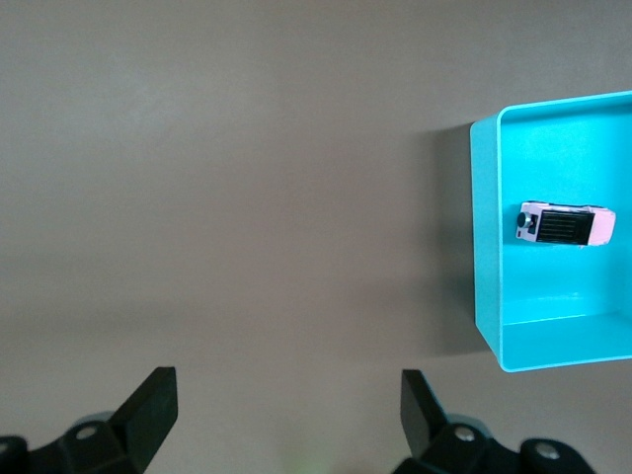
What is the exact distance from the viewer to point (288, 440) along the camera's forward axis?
61.8 cm

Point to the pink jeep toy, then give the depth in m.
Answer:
[565, 225], 0.490 m

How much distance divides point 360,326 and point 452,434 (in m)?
0.47

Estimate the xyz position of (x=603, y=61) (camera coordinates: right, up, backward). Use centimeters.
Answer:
(36.6, 22.7, -48.6)

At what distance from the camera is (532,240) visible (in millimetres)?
500

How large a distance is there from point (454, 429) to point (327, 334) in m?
0.48

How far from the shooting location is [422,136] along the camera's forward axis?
1.662ft

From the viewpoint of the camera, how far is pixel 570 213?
487 millimetres

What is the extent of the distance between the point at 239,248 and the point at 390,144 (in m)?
0.25

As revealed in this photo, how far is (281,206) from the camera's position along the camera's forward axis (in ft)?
1.73

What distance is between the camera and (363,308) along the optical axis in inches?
22.20

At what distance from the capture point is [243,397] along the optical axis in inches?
23.54

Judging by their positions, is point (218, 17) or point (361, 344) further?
point (361, 344)

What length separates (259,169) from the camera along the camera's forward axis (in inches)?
20.26

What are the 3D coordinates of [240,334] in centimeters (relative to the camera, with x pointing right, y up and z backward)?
(-11.7, -14.3, -57.2)

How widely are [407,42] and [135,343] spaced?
22.40 inches

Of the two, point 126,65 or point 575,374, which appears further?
point 575,374

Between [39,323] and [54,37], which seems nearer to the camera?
[54,37]

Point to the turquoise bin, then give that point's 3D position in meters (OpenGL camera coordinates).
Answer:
[484,247], at (0.217, -0.012, -0.498)
